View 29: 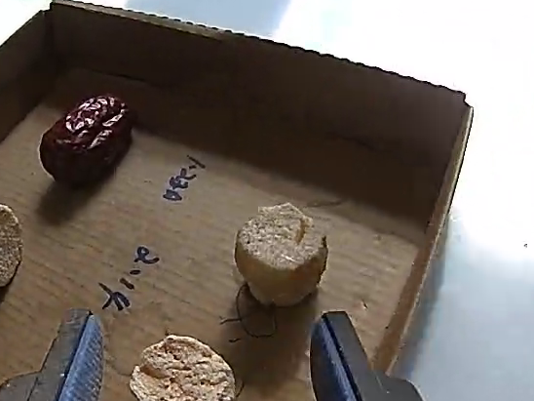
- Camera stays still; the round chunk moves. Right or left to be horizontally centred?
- right
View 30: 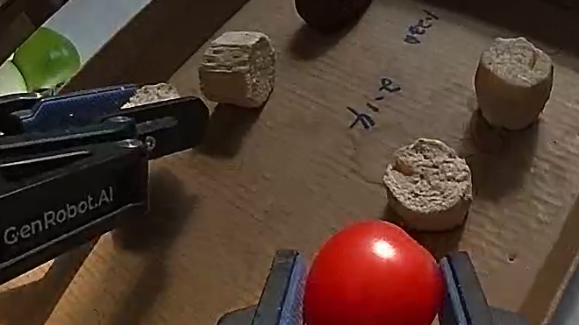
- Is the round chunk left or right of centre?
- right
